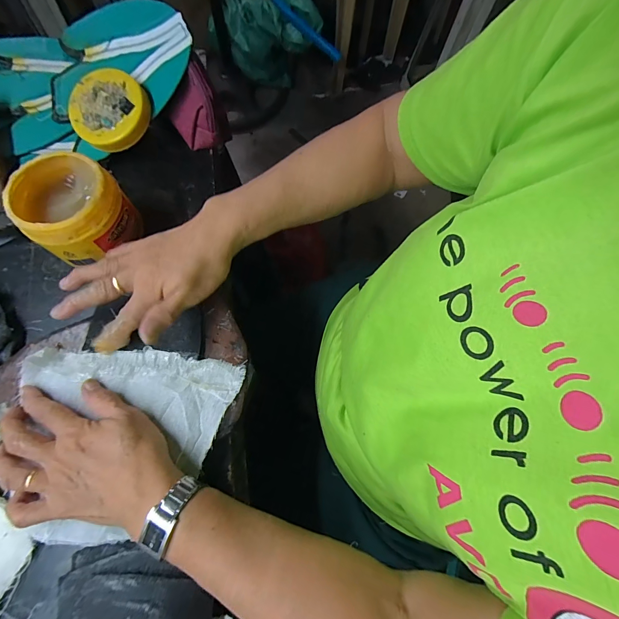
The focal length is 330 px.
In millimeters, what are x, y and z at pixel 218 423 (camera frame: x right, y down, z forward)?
(-83, 104, 301)

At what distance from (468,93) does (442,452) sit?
22.9 centimetres

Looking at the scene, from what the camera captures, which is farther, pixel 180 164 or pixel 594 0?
pixel 180 164

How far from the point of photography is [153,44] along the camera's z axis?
40.5 cm

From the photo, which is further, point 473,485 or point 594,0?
point 473,485

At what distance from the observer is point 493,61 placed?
0.19 meters

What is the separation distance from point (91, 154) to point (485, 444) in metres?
0.52

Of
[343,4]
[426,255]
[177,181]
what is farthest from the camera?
[343,4]

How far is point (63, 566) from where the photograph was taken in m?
0.28

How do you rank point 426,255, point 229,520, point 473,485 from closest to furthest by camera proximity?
point 473,485, point 426,255, point 229,520

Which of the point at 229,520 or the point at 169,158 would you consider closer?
the point at 229,520

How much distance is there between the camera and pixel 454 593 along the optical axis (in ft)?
0.73

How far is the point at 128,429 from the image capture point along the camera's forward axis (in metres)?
0.28

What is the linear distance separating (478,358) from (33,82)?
24.43 inches

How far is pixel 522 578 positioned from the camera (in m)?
0.17

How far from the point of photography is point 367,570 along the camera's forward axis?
0.24m

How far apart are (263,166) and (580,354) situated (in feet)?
4.73

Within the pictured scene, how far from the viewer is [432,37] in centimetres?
126.6

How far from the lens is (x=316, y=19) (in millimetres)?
1142

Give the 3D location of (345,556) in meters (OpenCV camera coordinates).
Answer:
(0.027, 0.187, 0.249)

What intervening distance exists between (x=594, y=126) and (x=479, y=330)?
106 mm

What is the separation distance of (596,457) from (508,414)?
44 mm

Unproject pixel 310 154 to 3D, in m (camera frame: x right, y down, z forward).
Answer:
(0.001, -0.149, 0.318)
